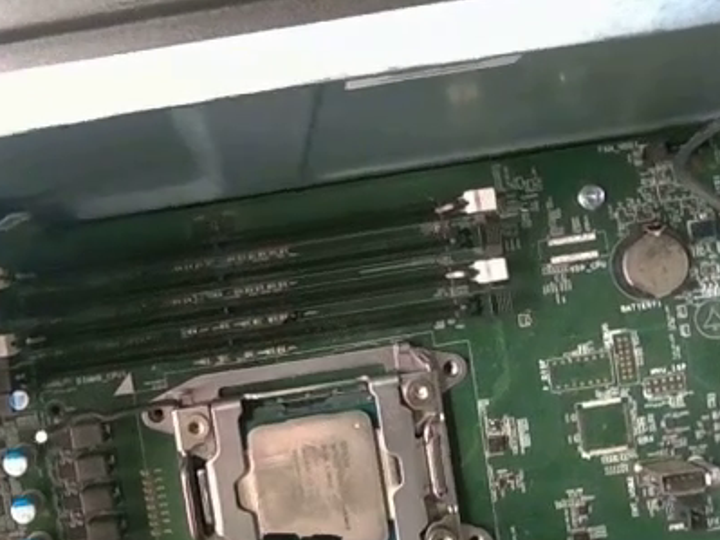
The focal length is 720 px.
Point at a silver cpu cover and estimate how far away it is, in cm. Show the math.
Position in the image: (360, 472)
Endpoints: (186, 498), (450, 457)
Size in pixels = sqrt((450 - 186)^2 + (498 - 457)^2) = 267 px
True size: about 8.3 cm
Depth = focal length * true size / size in pixels = 720 * 8.3 / 267 = 22.4 cm
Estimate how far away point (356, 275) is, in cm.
22.5
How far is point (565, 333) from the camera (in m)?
0.225
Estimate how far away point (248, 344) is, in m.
0.225
